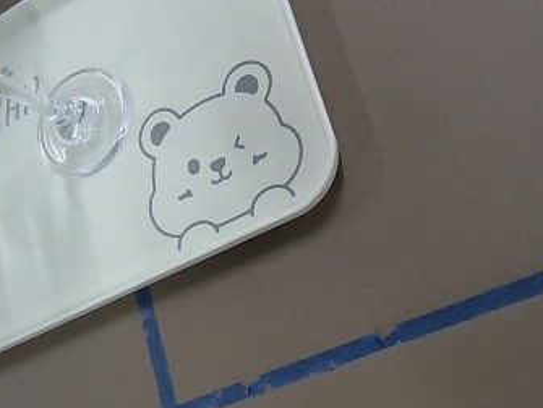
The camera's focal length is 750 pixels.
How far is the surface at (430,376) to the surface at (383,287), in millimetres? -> 50
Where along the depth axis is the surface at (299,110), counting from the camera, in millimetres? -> 418
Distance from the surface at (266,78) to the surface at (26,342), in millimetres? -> 224
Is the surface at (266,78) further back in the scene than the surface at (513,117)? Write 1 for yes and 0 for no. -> 1
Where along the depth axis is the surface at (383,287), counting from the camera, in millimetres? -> 376
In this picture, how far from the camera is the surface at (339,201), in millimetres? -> 398
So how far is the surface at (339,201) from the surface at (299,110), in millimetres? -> 58
